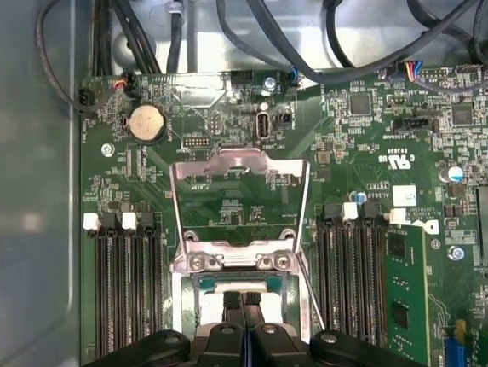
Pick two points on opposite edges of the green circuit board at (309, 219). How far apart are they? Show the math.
Actual size: about 21.7 cm
Edges: (82, 214), (479, 223)
Size in the image = sqrt((479 - 82)^2 + (223 - 214)^2) = 397 px
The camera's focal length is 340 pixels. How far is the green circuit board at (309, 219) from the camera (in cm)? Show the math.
Distance = focal length * actual size / size in the image = 340 * 21.7 / 397 = 18.6 cm
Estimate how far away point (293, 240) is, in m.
0.187
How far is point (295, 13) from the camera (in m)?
0.212
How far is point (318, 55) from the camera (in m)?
0.209
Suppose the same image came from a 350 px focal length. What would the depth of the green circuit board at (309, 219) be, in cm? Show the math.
Distance = focal length * actual size / size in the image = 350 * 21.7 / 397 = 19.1 cm
